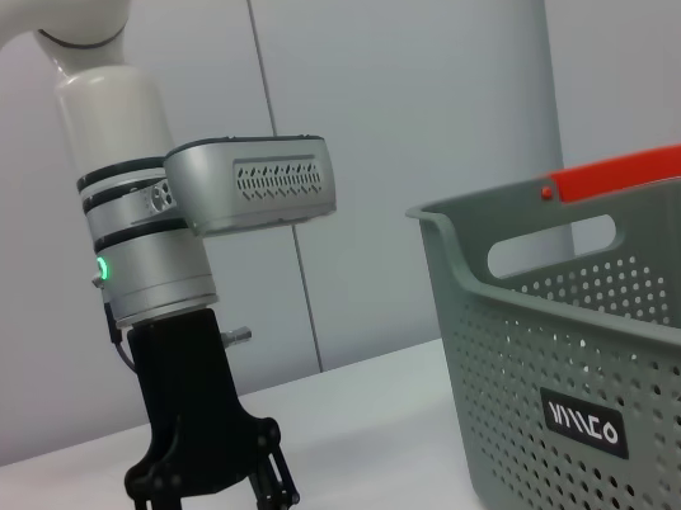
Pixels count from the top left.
distance from camera to the point at (643, 230): 57.0 cm
line length the point at (42, 183) to the point at (144, 439): 27.3 cm
Euclidean distance the point at (85, 307) to the point at (643, 230): 54.6 cm
range to the point at (144, 439): 74.1 cm
depth at the point at (576, 320): 33.4 cm
proximity winner the point at (248, 250) vs the point at (520, 425): the point at (520, 425)
the point at (85, 307) depth from viewpoint: 80.5 cm
the point at (42, 183) distance from lens: 77.8 cm
